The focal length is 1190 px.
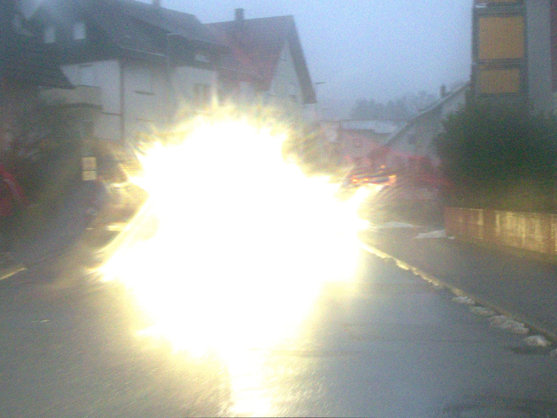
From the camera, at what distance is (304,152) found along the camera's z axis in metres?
77.7

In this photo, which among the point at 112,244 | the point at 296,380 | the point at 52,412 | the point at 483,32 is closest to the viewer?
the point at 52,412

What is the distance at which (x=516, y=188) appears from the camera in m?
23.6

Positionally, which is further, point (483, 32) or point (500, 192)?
point (483, 32)

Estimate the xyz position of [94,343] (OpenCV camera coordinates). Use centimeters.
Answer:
(-168, 122, 1092)

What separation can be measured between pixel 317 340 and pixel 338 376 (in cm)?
207

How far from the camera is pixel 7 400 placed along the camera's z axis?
8.25m

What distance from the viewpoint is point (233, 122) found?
2757 inches

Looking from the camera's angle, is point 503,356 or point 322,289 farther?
point 322,289

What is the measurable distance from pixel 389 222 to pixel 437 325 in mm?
24191

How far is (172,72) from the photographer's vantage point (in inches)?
2569

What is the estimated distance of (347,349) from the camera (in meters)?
11.0

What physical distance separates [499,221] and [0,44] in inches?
626

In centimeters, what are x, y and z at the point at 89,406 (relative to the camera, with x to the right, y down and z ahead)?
(-127, 132, 804)

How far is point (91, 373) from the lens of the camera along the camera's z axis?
9.27 meters

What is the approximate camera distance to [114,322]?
12609 mm

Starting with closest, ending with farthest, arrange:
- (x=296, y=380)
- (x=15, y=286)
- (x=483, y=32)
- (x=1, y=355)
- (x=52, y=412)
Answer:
(x=52, y=412), (x=296, y=380), (x=1, y=355), (x=15, y=286), (x=483, y=32)

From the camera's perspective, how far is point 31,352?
10372mm

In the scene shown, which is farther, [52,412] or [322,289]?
[322,289]

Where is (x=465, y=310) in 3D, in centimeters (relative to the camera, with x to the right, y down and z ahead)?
(230, 123, 1469)

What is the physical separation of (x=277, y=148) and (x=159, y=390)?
67.1 meters

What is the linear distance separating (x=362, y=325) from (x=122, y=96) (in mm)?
51093

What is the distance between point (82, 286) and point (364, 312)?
5072 millimetres
